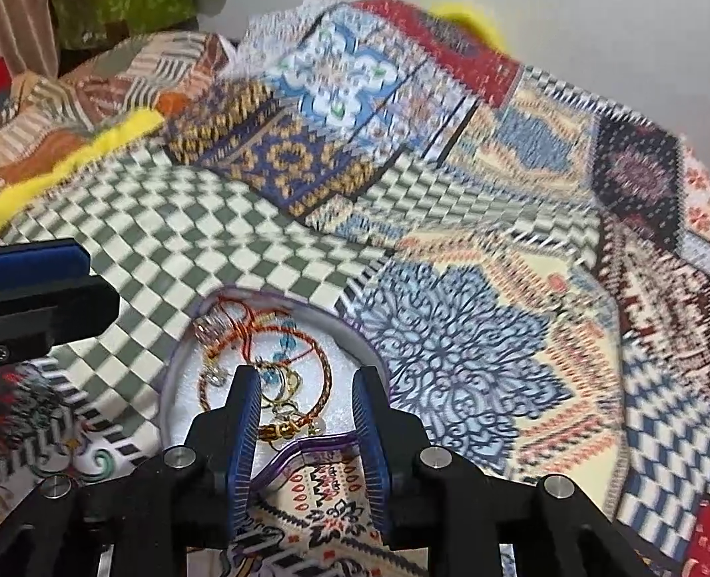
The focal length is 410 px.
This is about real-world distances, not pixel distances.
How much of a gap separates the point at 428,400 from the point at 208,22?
1.76m

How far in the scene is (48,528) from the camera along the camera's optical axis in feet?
0.16

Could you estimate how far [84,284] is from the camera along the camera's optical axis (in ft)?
0.31

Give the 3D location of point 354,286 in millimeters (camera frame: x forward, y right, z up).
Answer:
(235, 0, 1)

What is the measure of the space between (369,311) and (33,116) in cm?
78.7

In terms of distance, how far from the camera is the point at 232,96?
36.6 cm

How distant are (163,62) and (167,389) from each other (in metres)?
0.89

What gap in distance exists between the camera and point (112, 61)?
782 millimetres

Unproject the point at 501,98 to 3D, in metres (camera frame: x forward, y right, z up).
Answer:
(0.505, 0.212, 0.258)

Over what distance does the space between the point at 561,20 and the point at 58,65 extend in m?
1.85

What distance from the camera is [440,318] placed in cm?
22.8

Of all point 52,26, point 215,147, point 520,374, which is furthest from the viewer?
point 52,26

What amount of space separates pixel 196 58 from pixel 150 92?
13.9 centimetres

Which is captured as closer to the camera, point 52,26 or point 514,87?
point 514,87

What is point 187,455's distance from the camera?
0.08 meters

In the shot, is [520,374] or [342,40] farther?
[342,40]

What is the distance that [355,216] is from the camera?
0.32 metres

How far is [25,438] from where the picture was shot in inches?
6.09

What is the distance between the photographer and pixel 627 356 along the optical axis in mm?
230

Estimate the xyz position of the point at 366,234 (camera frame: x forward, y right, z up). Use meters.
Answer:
(0.301, 0.009, 0.039)

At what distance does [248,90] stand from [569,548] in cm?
41.1

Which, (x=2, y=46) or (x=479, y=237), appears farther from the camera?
(x=2, y=46)

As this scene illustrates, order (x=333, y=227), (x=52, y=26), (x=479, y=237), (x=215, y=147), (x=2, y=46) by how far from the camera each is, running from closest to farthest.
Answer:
(x=479, y=237) → (x=333, y=227) → (x=215, y=147) → (x=2, y=46) → (x=52, y=26)
